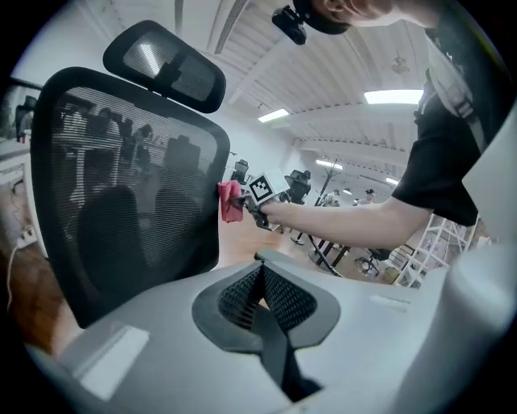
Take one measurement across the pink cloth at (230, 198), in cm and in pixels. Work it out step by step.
Actual size ≈ 13.6 cm
Endpoints: (228, 182), (233, 222)
Size in pixels = √((233 − 228)² + (222 − 182)²) = 40 px
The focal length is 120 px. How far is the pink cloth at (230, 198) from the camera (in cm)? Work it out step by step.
Distance = focal length × actual size ÷ size in pixels = 120 × 13.6 ÷ 40 = 40.8 cm
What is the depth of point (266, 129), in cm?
361.1
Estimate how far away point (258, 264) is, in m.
0.102
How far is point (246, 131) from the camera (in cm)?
343.7
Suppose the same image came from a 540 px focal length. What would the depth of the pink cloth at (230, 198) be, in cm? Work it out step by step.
Distance = focal length × actual size ÷ size in pixels = 540 × 13.6 ÷ 40 = 183.6 cm
